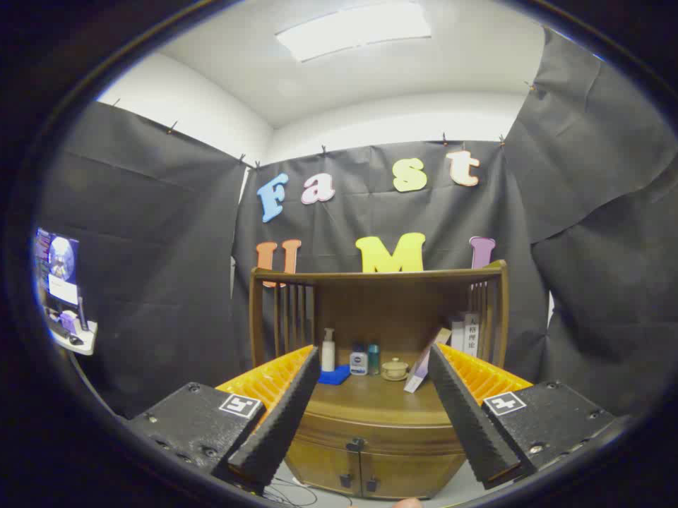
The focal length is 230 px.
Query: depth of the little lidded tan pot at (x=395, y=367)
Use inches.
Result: 24.0in.
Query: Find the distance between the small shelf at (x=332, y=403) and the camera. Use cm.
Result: 47.6cm.
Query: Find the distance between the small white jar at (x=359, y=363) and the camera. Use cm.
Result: 68.1cm.
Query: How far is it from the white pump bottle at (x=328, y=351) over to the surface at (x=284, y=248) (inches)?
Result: 30.9in.
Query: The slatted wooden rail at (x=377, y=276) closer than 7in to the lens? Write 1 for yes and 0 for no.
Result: 0
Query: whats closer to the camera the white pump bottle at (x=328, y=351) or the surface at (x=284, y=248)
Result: The white pump bottle at (x=328, y=351).
